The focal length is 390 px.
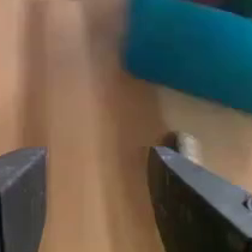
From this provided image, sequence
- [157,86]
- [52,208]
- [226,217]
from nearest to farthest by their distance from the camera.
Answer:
[226,217] < [52,208] < [157,86]

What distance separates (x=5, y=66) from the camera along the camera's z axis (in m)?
0.26

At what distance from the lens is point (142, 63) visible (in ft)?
0.85

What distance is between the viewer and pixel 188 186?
3.24 inches

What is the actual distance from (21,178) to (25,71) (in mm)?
190

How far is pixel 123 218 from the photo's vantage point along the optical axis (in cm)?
20.4

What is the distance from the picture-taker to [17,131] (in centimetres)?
22.4

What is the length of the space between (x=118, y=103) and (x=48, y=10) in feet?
0.36

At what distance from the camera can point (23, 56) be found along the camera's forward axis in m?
0.27

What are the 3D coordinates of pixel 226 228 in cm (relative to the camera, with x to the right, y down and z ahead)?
(1.6, 1.7, 6.9)

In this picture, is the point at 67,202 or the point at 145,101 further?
the point at 145,101

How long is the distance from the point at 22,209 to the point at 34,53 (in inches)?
8.37

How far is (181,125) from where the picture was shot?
25.6 centimetres

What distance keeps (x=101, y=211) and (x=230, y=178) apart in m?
0.08

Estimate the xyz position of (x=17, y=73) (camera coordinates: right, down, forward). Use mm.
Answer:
(-73, -35, 253)

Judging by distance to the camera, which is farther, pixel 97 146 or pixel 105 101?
pixel 105 101

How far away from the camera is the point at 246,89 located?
24.8 cm

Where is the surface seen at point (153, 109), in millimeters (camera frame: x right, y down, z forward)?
(16, -11, 259)

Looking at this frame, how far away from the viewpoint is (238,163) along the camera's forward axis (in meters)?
0.24

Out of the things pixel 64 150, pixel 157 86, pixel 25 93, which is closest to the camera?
pixel 64 150

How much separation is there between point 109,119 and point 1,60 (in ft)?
0.28

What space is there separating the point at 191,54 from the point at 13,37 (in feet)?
0.42

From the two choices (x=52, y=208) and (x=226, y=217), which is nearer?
(x=226, y=217)
